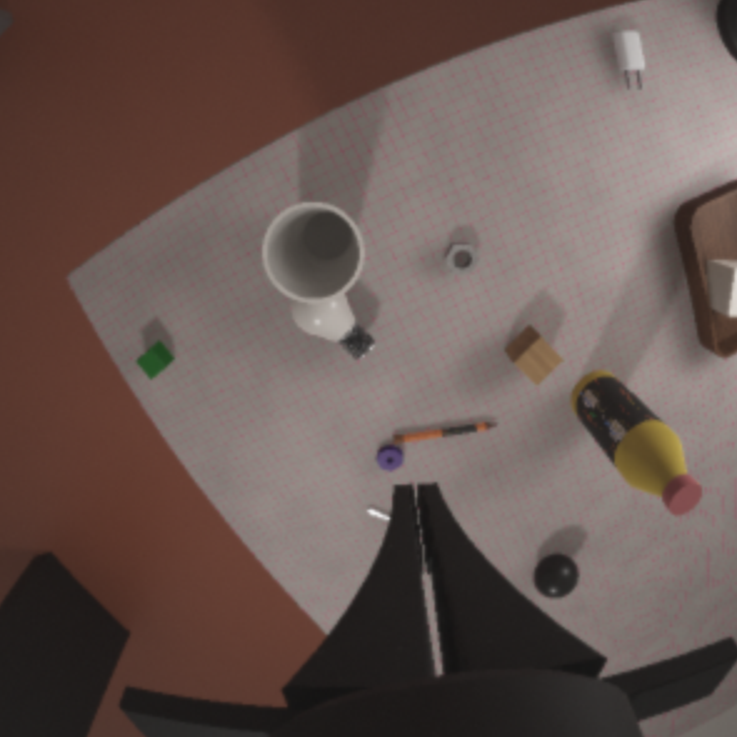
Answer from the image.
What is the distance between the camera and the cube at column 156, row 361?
0.424 meters.
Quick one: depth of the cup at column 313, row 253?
0.405 meters.
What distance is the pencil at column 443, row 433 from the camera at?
0.466 meters.
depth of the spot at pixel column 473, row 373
0.450 meters.
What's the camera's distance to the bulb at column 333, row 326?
0.390 meters.
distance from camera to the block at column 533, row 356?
0.406 meters.
